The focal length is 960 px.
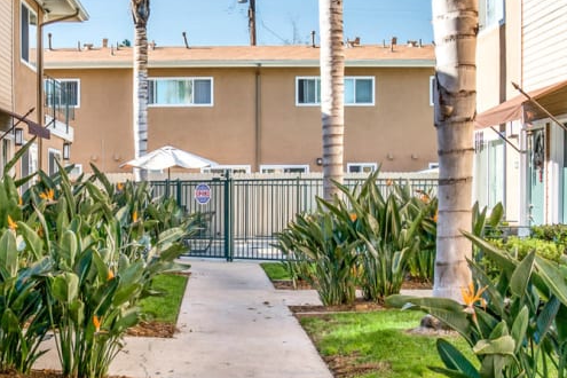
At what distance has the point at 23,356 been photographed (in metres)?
6.74

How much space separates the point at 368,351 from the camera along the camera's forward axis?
8163 millimetres

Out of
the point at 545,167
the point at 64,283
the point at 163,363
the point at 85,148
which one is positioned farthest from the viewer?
the point at 85,148

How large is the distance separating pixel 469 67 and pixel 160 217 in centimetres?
608

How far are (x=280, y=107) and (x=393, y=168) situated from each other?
14.3 feet

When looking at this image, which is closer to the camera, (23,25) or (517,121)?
(517,121)

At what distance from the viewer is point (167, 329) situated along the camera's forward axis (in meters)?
9.54

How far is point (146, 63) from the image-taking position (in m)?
25.2

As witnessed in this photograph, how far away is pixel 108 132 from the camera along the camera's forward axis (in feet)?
106

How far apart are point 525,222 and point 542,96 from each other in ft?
8.73

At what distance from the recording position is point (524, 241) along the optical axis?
12.2m

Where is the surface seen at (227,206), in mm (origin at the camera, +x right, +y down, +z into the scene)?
(-1188, 375, 20296)

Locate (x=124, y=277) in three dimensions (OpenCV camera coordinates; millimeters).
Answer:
(-1093, 610, 6522)

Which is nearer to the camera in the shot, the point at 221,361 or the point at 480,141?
the point at 221,361

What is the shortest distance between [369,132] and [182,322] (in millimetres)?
23544

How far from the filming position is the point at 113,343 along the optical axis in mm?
6893

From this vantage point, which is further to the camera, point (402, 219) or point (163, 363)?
point (402, 219)

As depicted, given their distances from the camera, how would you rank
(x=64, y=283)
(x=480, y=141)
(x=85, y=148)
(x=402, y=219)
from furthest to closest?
(x=85, y=148) > (x=480, y=141) > (x=402, y=219) > (x=64, y=283)

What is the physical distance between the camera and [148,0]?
2504cm

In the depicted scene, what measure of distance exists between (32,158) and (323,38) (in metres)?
9.53

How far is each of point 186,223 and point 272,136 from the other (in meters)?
19.8

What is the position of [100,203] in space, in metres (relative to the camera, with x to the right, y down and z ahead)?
(-1.85, 0.14, 9.58)

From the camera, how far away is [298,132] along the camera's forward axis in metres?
32.9
